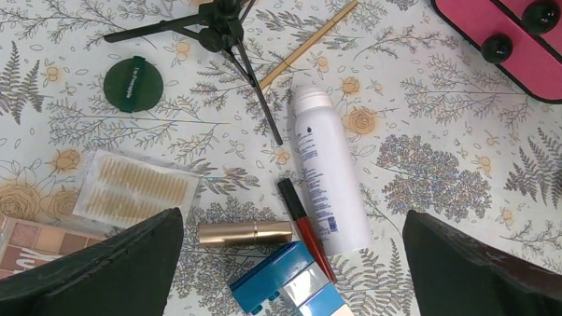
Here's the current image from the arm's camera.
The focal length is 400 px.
gripper opening for the dark green round compact:
5.1cm
direct distance the dark green round compact located at <133, 80>–the flowered table cover located at <464, 150>:
33.6cm
more distant: the flowered table cover or the dark green round compact:
the flowered table cover
